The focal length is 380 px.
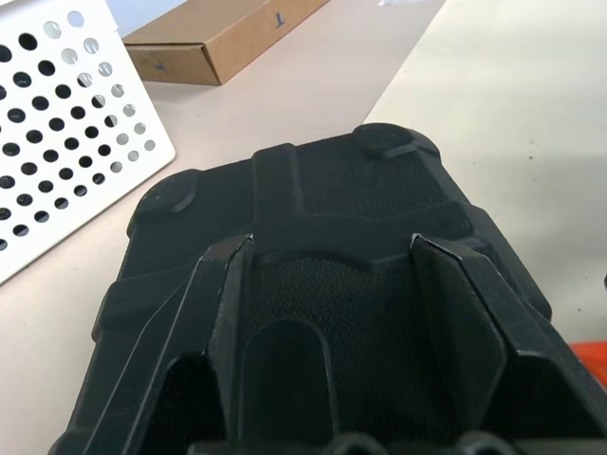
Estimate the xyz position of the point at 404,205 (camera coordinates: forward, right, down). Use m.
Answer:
(0.107, 0.029, -0.007)

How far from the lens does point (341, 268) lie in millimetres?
96

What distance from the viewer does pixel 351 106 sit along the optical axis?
280 mm

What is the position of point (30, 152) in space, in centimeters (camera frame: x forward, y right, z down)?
(21.2, -15.5, -4.4)

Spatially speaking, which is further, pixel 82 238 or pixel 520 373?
pixel 82 238

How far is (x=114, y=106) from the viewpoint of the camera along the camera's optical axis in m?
0.235

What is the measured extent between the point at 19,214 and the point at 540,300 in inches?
10.20

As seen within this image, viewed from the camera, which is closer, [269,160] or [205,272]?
[205,272]

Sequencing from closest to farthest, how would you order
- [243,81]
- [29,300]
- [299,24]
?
1. [29,300]
2. [243,81]
3. [299,24]

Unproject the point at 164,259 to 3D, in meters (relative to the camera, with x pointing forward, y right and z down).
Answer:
(0.115, -0.042, 0.009)

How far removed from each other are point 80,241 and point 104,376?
187 mm

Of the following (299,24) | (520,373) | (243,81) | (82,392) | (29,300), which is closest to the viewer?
(520,373)

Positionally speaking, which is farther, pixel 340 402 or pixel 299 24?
pixel 299 24

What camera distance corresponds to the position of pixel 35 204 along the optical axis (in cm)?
22.2

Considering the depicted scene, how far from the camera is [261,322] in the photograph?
90mm

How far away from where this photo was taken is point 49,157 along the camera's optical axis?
0.222m

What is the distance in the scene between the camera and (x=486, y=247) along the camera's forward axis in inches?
3.60

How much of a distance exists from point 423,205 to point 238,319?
0.060m

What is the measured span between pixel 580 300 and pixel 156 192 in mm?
165

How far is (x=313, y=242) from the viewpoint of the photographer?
0.336ft

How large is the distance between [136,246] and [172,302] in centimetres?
6.3

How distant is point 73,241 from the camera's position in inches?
9.70

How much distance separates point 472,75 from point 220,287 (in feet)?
0.899
